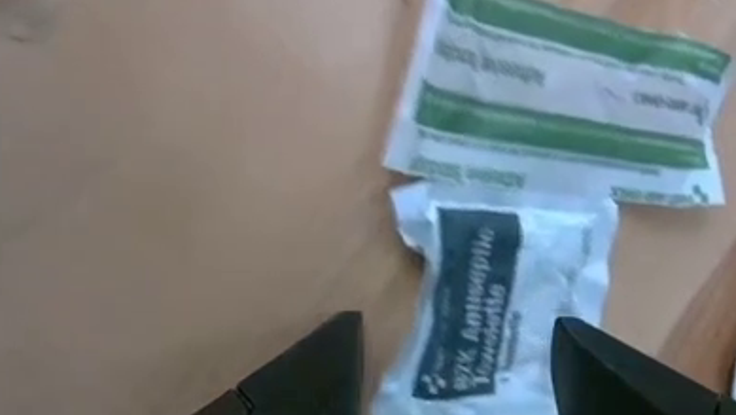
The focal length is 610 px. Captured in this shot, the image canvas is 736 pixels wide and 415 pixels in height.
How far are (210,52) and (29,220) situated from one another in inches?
1.03

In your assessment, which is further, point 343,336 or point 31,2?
point 343,336

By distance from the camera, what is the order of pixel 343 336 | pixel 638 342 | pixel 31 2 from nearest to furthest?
1. pixel 31 2
2. pixel 343 336
3. pixel 638 342

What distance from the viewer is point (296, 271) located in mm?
79

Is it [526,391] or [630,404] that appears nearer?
[630,404]

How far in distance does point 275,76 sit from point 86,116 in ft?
0.068

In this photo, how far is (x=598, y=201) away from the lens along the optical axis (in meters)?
0.099

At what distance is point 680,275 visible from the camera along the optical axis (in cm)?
11.0

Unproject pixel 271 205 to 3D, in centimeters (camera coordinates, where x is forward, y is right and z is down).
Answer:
(7.6, -1.2, 0.0)

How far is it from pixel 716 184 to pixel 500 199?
48 mm

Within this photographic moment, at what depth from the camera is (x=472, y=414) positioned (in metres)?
0.095

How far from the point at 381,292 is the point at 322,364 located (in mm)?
13

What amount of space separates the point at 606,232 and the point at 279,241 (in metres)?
0.056

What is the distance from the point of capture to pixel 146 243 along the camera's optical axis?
0.232 ft

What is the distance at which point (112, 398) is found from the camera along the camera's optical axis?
0.072 meters

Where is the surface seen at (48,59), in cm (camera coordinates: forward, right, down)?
(6.4, -3.2, -1.5)

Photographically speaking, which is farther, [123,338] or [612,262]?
[612,262]

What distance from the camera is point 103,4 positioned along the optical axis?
0.214 feet

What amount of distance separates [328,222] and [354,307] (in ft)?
0.042

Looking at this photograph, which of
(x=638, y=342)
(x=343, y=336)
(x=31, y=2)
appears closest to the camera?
(x=31, y=2)

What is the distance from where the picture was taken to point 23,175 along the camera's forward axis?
0.065 meters

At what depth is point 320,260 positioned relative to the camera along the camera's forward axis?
80 mm

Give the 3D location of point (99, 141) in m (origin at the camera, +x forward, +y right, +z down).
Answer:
(0.067, -0.028, -0.007)
